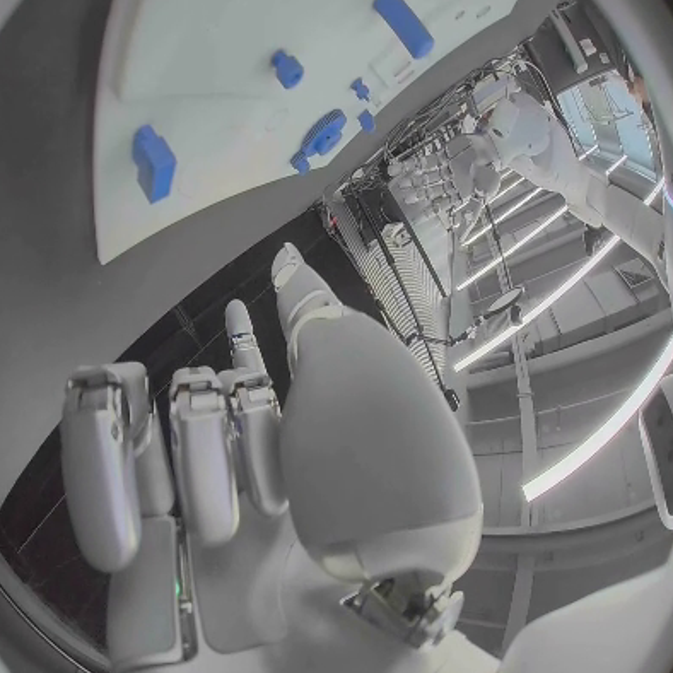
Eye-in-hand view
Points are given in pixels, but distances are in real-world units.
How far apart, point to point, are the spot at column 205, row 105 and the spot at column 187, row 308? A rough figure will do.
72 cm
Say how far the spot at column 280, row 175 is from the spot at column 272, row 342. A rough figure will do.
67 cm
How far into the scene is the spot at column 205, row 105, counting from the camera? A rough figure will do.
9 cm
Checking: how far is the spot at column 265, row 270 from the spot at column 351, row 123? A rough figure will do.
68 cm
